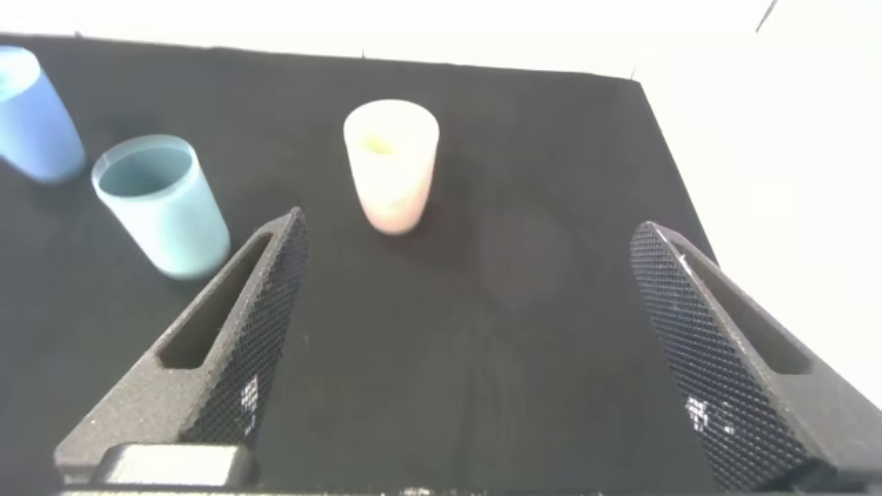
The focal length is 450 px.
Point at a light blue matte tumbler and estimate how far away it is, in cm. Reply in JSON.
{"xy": [29, 113], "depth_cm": 39.9}
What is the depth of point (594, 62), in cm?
66.2
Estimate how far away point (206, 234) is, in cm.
37.4
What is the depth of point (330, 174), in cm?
49.0
